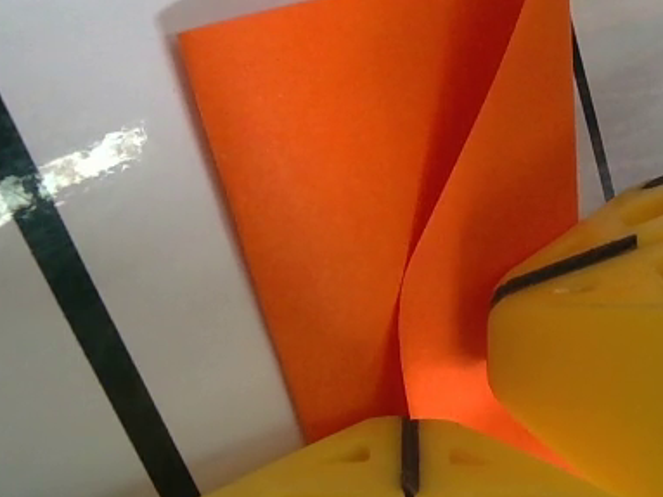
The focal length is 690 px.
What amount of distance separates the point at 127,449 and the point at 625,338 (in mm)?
56

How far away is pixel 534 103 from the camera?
0.366 ft

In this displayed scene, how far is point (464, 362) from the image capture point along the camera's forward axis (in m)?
0.105

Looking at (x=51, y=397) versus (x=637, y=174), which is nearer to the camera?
(x=51, y=397)

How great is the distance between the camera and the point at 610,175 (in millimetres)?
136

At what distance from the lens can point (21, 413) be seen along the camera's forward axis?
7.1cm

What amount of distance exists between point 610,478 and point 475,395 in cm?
2.8

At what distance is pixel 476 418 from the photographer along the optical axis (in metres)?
0.107

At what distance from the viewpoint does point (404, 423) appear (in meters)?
0.089

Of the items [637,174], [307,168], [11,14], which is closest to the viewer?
[11,14]

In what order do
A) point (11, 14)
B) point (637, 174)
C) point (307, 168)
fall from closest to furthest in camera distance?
point (11, 14)
point (307, 168)
point (637, 174)

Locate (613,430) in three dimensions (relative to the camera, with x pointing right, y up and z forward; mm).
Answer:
(33, -22, 79)

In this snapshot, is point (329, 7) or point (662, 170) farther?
point (662, 170)

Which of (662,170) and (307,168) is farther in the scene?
(662,170)

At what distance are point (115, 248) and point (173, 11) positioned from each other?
2.7cm

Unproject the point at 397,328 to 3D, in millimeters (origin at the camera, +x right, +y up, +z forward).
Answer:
(9, -11, 98)

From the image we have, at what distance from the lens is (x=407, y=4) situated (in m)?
0.097

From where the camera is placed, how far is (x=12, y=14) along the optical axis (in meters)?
0.068

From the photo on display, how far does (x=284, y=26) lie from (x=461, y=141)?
35 millimetres

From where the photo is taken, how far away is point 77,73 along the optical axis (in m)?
0.072

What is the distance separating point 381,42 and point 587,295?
0.146ft

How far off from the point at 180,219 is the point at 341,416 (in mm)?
34

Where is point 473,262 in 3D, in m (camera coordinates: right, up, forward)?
(0.022, -0.002, 0.105)
